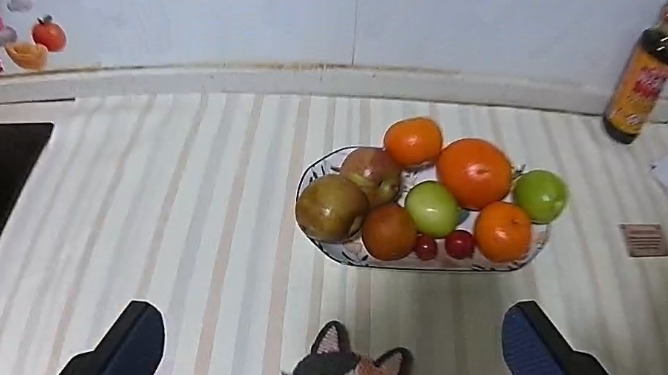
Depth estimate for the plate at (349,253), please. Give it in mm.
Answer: 440 mm
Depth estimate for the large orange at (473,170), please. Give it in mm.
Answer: 435 mm
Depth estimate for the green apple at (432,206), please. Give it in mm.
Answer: 428 mm
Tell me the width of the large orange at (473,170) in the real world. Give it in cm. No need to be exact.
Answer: 8 cm
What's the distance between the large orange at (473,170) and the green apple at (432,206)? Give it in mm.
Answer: 57 mm
